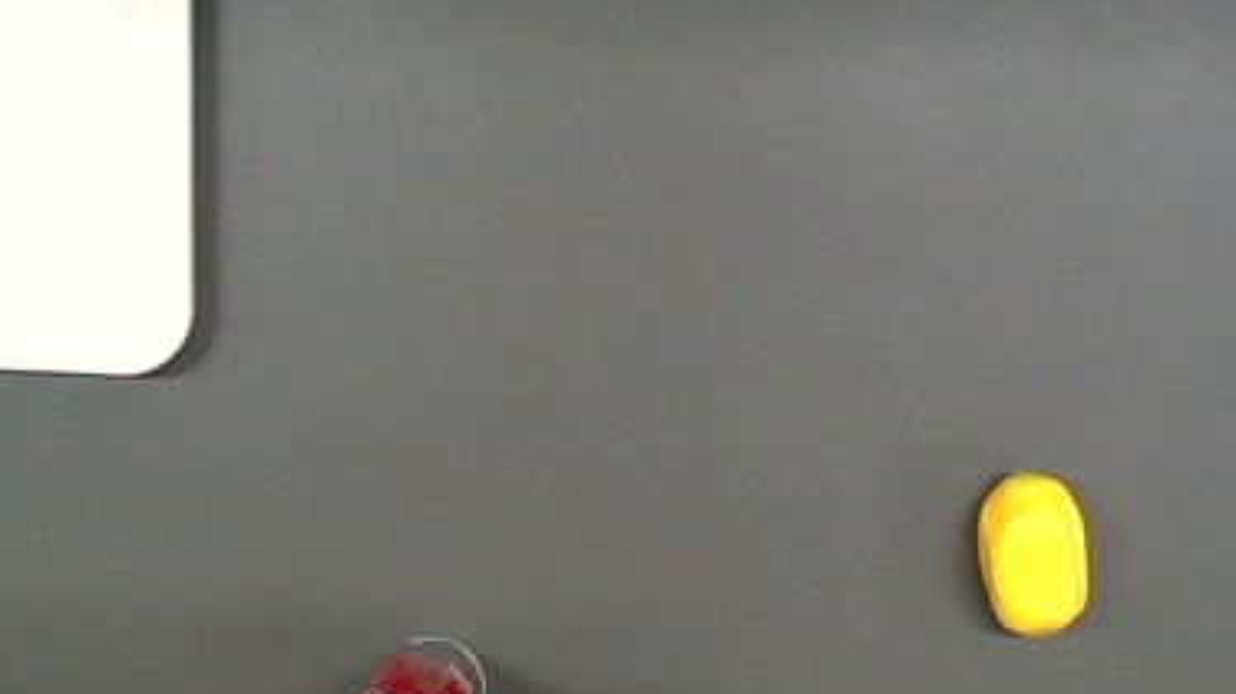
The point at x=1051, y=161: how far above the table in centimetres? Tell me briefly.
It's 0.0 centimetres up.
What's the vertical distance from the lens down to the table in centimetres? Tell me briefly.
The camera is at 63.9 centimetres.
